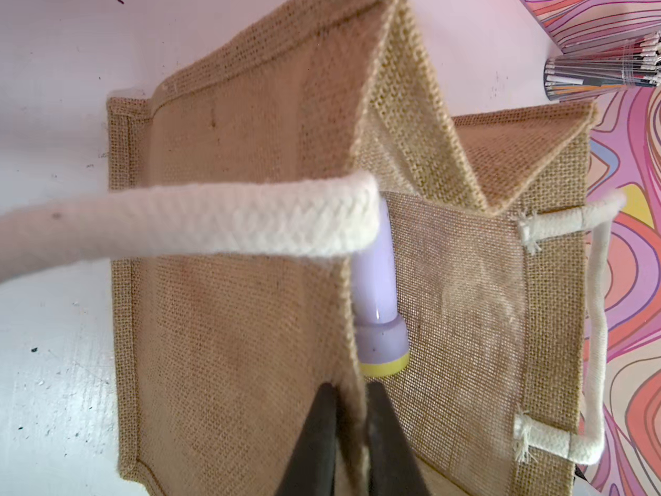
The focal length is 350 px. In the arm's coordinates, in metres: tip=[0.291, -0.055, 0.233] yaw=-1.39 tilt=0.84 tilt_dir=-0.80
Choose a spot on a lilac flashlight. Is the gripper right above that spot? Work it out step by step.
Lilac flashlight: pixel (385, 331)
Where the gripper would land: (300, 371)
Error right in the image ≈ 0.134 m
Error up in the image ≈ -0.046 m (as if seen from straight overhead; perspective puts the point's pixel above the landing spot)
Image right, in the arm's axes = (cos(yaw), sin(yaw)) = (cos(-1.39), sin(-1.39)) = (0.180, -0.984)
Image up, in the arm's axes = (-sin(yaw), cos(yaw)) = (0.984, 0.180)
Move = error right × image right + error up × image up = 0.134 × (0.180, -0.984) + (-0.046) × (0.984, 0.180) = (-0.021, -0.140) m
New position = tip + move = (0.291, -0.055) + (-0.021, -0.140) = (0.270, -0.195) m
Length of the move = √((-0.021)² + (-0.140)²) = 0.142 m
Lined up (within 0.02 m)? 0.142 ≥ 0.02, so no
